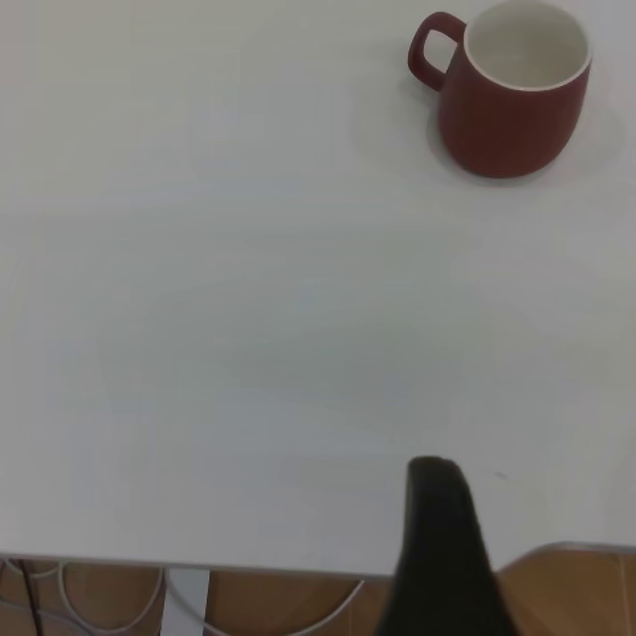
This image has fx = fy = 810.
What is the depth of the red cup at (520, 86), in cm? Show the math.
Real size: about 9.8 cm
Endpoints: (440, 101), (587, 75)
Size in the image = sqrt((587 - 440)^2 + (101 - 75)^2) = 149 px
Distance = focal length * real size / size in the image = 810 * 9.8 / 149 = 53.3 cm
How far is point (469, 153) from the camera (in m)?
0.547
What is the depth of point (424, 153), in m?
0.575
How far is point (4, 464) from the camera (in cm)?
48.1
